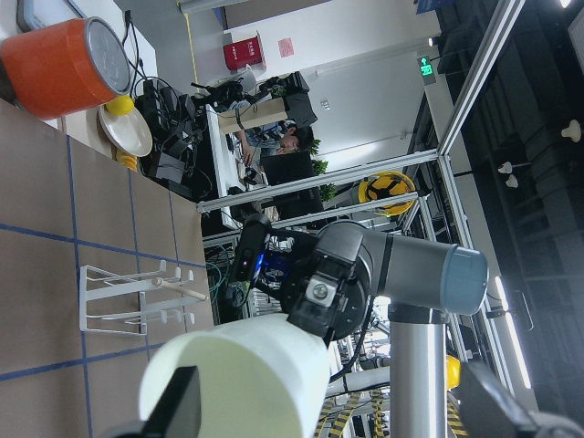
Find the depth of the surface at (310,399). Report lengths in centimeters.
Approximately 18.3 centimeters.
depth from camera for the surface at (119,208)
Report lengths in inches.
41.5 inches from the camera.
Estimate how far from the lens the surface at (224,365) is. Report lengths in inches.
Approximately 7.1 inches.
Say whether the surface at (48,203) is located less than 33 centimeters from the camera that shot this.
No
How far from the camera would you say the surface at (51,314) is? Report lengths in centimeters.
Close to 75.6 centimeters.
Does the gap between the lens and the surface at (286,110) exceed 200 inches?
No
